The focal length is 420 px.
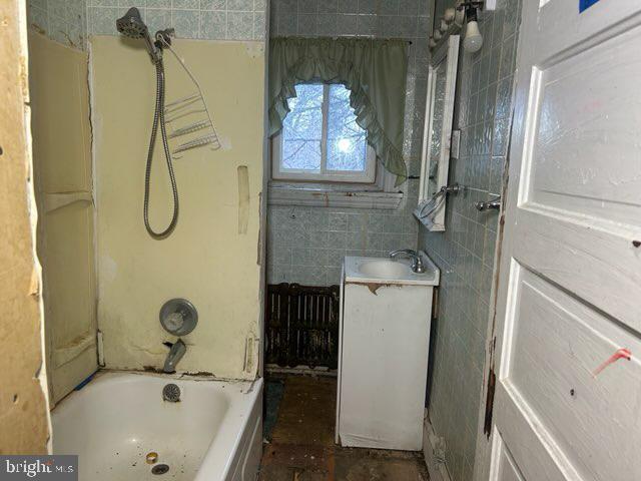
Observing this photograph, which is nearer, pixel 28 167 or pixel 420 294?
pixel 28 167

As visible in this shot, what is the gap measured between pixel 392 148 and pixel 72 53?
168 centimetres

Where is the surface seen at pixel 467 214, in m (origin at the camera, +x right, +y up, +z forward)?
(0.56, 0.10, 1.62)

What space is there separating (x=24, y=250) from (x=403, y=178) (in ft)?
7.57

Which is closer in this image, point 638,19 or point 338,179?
point 638,19

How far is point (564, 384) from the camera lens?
2.36ft

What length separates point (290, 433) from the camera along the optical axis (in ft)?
7.39

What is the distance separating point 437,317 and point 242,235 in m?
1.04

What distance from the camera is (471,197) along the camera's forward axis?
1586 millimetres

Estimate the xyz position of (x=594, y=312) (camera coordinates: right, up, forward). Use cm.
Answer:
(41, -11, 64)

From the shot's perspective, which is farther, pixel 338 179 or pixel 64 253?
pixel 338 179

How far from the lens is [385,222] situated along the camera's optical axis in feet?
8.85

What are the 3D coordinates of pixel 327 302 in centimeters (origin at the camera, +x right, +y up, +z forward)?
(4, -40, 275)

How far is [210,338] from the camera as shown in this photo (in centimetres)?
183

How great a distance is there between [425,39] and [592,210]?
2.18m

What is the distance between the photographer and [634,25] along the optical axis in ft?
1.85

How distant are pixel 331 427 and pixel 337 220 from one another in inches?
48.0

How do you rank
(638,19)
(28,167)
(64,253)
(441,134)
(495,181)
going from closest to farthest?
(28,167) → (638,19) → (495,181) → (64,253) → (441,134)

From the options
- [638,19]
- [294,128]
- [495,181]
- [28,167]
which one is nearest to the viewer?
[28,167]

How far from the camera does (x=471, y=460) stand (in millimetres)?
1447

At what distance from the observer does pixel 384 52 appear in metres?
2.48

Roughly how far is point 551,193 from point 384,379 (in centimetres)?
154

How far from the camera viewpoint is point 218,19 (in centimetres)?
163
